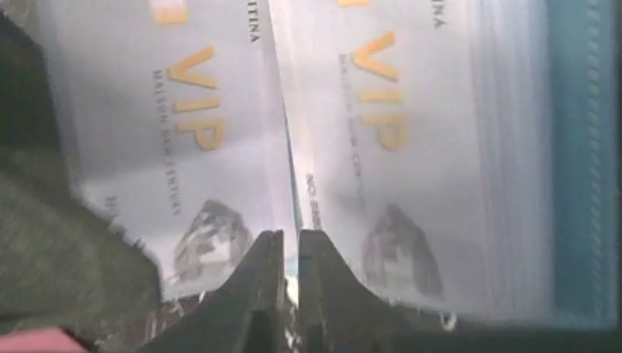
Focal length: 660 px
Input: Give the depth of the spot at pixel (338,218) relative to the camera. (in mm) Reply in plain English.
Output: It's about 169 mm away.
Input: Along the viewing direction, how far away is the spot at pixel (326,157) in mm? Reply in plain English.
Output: Looks like 165 mm.
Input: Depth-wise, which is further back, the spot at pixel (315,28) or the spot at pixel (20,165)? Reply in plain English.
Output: The spot at pixel (315,28) is further.
